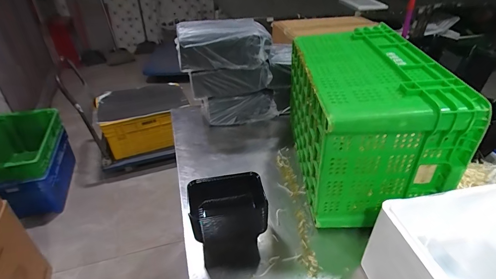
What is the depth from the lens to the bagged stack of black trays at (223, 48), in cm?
110.5
